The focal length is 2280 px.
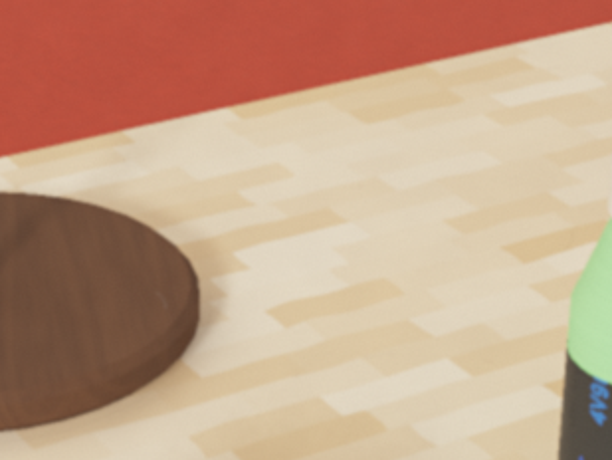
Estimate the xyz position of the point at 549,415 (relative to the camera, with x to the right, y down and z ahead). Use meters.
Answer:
(0.074, 0.056, 0.692)

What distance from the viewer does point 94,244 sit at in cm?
76.0

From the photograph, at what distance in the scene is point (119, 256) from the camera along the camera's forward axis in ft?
2.467

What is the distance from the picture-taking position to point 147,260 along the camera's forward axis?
750 millimetres

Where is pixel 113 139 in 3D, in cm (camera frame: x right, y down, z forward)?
(-7.3, -3.4, 87.2)

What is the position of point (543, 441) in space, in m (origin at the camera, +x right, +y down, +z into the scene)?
(0.071, 0.063, 0.678)

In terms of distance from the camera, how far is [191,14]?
8.858ft

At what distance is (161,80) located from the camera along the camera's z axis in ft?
8.256

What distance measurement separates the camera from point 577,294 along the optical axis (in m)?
0.565

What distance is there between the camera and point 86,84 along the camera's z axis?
8.212ft

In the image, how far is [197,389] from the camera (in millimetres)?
702

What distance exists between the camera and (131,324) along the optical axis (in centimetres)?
71.0
